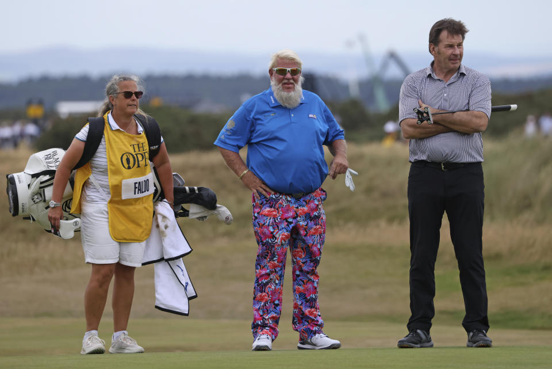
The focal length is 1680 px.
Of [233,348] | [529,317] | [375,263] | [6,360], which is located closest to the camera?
[6,360]

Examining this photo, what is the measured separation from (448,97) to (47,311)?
10.5m

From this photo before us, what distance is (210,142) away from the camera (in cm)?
5606

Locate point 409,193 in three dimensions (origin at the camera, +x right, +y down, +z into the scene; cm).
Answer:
(88, 6, 1116)

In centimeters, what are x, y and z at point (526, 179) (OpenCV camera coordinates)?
(441, -8, 2959)

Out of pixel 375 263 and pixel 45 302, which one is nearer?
pixel 45 302

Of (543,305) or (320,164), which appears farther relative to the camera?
(543,305)

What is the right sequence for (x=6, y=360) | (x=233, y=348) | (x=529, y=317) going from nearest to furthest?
(x=6, y=360) → (x=233, y=348) → (x=529, y=317)

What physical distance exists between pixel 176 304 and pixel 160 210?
67cm

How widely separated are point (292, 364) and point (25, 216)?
3.22m

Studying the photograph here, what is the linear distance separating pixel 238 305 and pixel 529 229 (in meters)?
7.11

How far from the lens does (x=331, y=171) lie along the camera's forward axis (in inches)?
460

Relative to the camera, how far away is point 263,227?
37.2 feet

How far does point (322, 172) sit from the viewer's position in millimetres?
11531

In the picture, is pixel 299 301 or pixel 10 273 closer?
pixel 299 301

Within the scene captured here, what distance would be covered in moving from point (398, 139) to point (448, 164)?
38685 mm

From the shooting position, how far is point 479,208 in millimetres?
10977

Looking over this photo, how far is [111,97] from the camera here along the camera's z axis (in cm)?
1123

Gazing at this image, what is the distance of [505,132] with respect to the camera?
2442 inches

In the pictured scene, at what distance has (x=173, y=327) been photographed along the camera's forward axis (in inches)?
648

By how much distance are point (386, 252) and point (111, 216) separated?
17.4m

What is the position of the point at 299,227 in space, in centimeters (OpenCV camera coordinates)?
(16, 29, 1135)

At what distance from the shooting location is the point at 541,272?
23437mm
